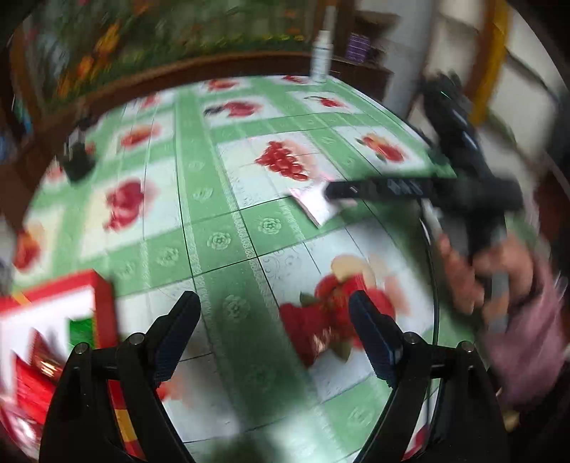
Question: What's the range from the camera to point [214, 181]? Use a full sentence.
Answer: Seen from the camera, point [214, 181] lies at a depth of 26 cm.

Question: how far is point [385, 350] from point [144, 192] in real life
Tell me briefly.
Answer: From point [144, 192] to point [385, 350] it is 29 cm.

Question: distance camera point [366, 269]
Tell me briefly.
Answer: Measured from the camera, point [366, 269] is 20 cm away.

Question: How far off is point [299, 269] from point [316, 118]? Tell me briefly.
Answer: The estimated distance from point [299, 269] to point [316, 118] is 32 cm.

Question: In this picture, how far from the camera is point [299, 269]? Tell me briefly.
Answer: Point [299, 269] is at a depth of 20 cm.

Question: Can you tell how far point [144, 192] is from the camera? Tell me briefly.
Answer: The picture puts point [144, 192] at a depth of 25 cm.

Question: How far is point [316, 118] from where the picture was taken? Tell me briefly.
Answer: The distance between the lens and point [316, 118] is 38 cm.

